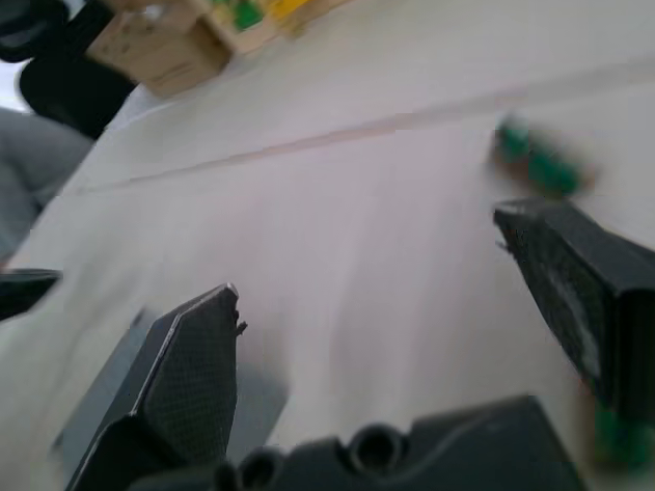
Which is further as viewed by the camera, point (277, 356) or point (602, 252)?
point (277, 356)

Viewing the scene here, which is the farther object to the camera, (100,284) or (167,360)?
(100,284)

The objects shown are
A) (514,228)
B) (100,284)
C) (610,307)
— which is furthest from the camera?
(100,284)

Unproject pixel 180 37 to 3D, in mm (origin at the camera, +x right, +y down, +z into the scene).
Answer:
(-175, -246, 474)

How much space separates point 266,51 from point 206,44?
0.111 metres

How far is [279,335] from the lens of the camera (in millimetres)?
184

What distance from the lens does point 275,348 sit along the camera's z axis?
0.181 m

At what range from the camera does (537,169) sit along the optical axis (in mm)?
167

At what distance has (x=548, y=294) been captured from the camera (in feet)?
0.263

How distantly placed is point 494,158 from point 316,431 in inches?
5.48

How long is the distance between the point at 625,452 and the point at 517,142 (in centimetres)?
12.3

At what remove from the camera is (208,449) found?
0.072 meters

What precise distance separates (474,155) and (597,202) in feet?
0.189

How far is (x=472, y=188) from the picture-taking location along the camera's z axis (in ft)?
0.586

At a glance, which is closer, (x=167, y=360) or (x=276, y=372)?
(x=167, y=360)

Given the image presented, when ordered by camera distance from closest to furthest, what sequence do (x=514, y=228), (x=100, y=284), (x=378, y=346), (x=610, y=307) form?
(x=610, y=307) < (x=514, y=228) < (x=378, y=346) < (x=100, y=284)

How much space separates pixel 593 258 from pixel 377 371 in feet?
0.322

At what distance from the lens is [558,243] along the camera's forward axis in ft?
0.236

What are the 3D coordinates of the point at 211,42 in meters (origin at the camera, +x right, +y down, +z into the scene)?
(-0.136, -0.237, 0.467)

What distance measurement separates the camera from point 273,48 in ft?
1.295

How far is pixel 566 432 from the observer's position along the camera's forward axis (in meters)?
0.113

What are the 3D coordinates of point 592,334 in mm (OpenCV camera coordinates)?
(44, 15, 66)

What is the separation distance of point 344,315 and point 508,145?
0.344ft
